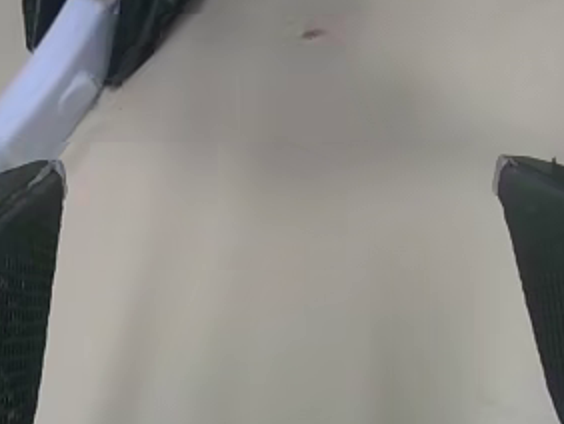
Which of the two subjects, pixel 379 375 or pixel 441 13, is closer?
pixel 379 375

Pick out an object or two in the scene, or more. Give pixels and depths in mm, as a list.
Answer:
- switch (47, 81): 230 mm

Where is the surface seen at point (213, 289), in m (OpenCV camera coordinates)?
(-0.019, 0.021, 0.219)

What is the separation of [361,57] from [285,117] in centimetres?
3.0

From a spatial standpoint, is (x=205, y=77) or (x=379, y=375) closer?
(x=379, y=375)

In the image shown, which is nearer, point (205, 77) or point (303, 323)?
point (303, 323)

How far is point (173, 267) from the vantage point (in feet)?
0.734

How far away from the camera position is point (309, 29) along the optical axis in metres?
0.248

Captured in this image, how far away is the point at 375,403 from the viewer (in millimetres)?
200

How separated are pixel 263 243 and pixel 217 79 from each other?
5.8 centimetres

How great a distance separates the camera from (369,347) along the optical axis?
0.205 m

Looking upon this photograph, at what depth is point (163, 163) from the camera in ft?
0.781

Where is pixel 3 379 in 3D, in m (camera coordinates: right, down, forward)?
(-0.027, 0.016, 0.075)

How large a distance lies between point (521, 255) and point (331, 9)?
0.163 meters

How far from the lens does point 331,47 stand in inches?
9.61

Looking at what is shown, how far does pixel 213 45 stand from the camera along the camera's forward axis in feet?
0.828

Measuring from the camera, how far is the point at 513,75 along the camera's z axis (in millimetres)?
229
